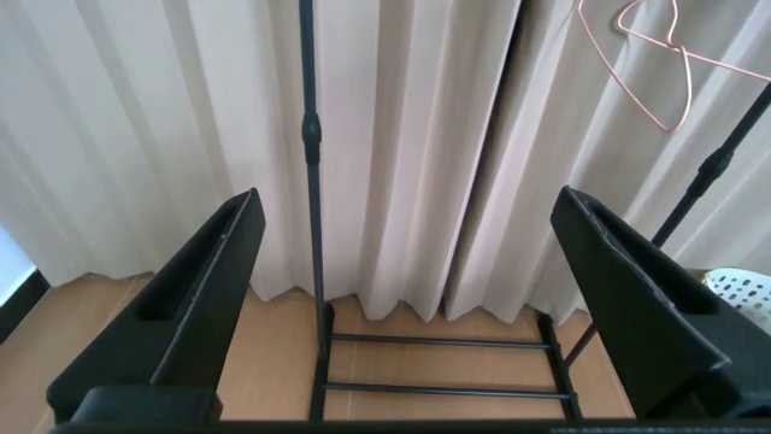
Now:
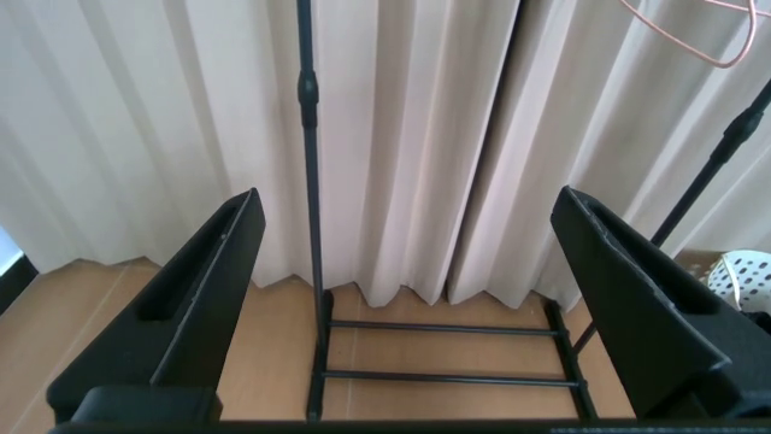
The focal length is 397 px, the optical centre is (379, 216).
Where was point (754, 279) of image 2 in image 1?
[738, 295]
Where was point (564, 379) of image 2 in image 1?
[555, 391]
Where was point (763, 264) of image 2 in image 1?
[746, 281]
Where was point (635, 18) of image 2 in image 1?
[617, 61]
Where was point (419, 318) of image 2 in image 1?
[416, 332]
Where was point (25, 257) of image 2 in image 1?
[38, 271]
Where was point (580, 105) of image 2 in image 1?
[567, 137]
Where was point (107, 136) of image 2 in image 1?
[119, 161]
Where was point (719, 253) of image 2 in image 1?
[704, 272]
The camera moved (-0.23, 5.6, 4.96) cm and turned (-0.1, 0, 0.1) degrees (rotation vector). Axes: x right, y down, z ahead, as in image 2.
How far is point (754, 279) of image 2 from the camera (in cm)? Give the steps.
In image 1: (738, 295)
Lens distortion: too large to triangulate
Depth by eye ≈ 119.5 cm
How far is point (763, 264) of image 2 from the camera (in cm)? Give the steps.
In image 1: (746, 281)
Lens distortion: too large to triangulate
Depth by eye ≈ 116.5 cm
